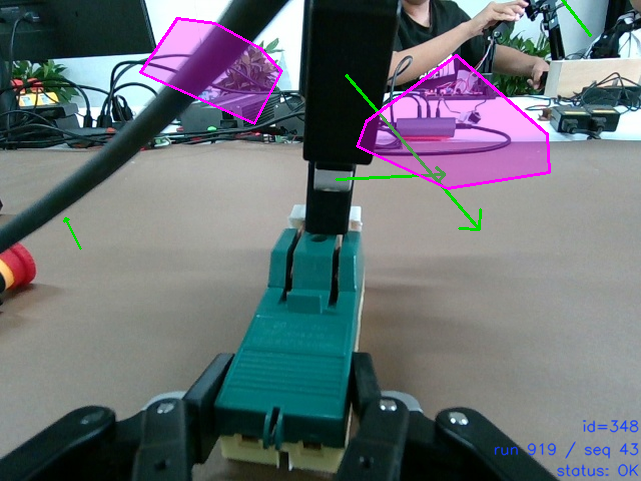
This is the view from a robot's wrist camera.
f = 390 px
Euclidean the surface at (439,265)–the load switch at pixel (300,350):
14.4 centimeters.
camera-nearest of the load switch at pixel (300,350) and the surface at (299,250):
The load switch at pixel (300,350).
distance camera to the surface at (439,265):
25.8 centimeters.
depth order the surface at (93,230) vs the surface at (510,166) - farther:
The surface at (510,166).
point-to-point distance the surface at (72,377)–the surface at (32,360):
3.0 centimeters.
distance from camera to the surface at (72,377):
18.0 centimeters.
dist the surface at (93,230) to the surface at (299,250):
25.1 centimeters.
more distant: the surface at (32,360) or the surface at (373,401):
The surface at (32,360).
